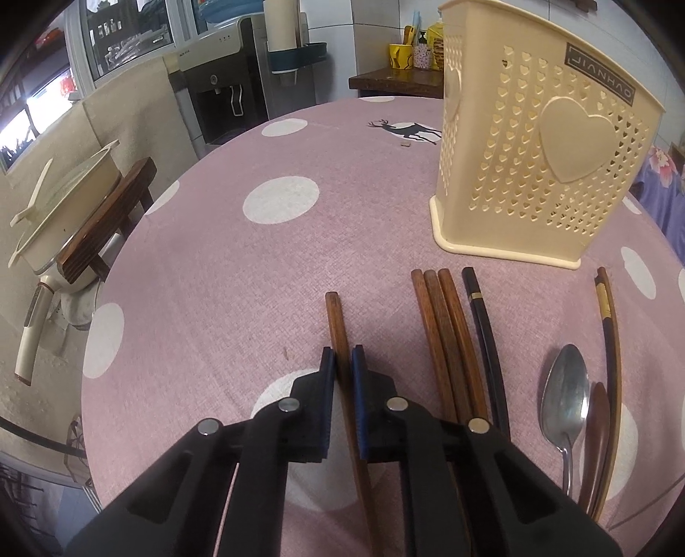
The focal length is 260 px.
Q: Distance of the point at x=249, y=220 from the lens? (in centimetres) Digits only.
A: 20.2
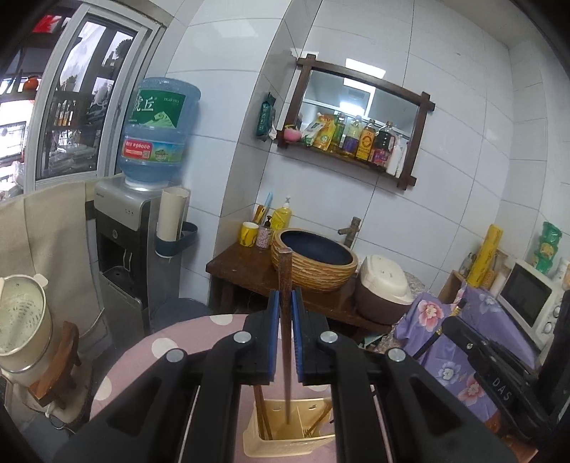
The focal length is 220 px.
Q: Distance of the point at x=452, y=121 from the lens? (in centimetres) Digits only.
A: 83.6
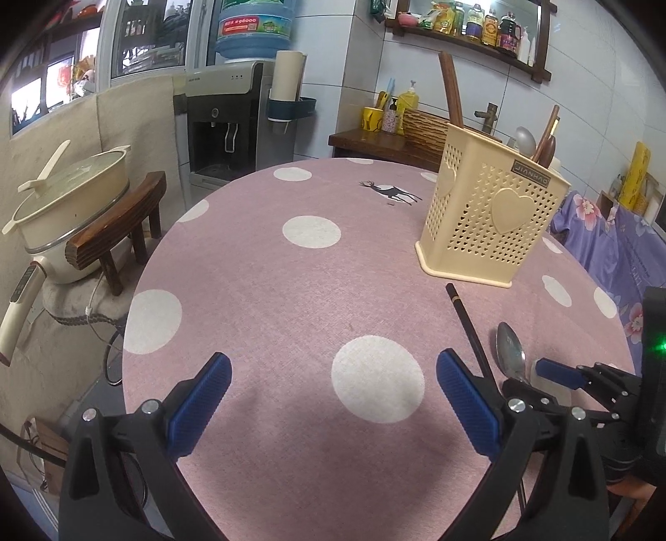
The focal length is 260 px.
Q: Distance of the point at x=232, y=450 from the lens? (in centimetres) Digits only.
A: 12.0
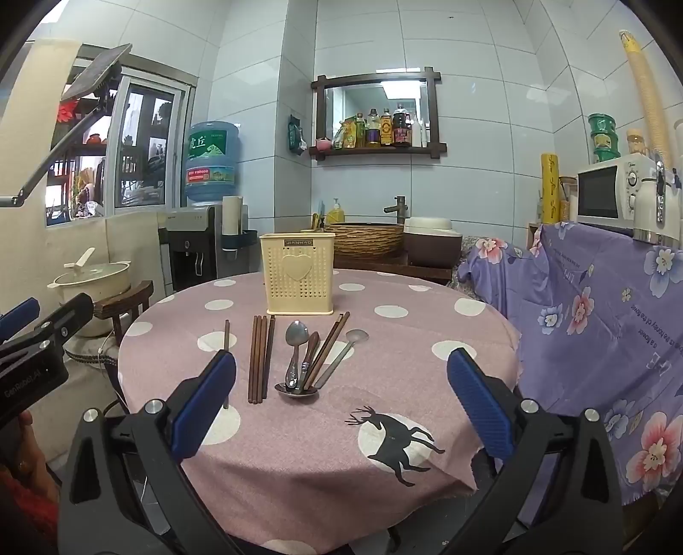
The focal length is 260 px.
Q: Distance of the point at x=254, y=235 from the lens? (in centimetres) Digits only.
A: 117.2
